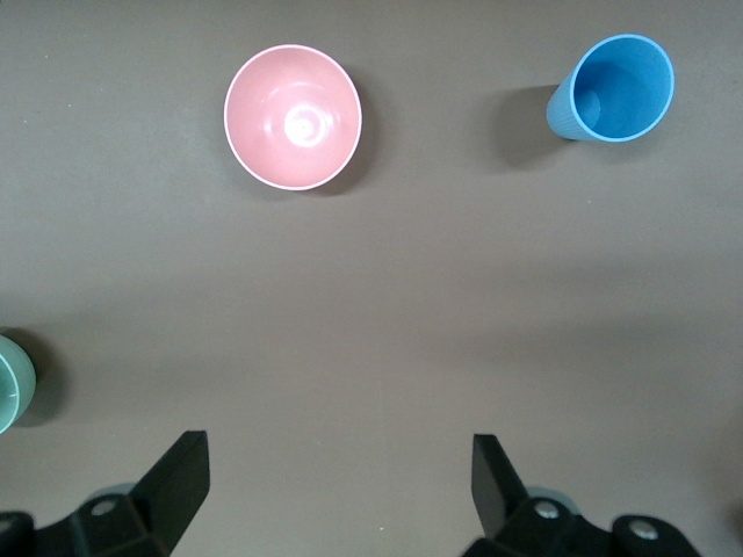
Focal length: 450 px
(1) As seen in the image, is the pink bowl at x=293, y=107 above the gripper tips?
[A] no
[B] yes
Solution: B
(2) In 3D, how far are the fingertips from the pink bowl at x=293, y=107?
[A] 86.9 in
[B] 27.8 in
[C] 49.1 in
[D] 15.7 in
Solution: D
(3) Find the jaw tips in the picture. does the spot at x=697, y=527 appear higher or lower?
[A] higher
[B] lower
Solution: B
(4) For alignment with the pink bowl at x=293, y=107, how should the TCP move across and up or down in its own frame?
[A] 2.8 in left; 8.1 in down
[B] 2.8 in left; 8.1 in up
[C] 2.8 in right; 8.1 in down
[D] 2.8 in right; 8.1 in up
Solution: B
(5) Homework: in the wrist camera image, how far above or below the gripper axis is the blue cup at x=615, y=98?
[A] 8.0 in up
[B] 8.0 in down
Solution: A
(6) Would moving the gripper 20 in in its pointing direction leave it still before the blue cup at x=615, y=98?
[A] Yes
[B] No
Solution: B
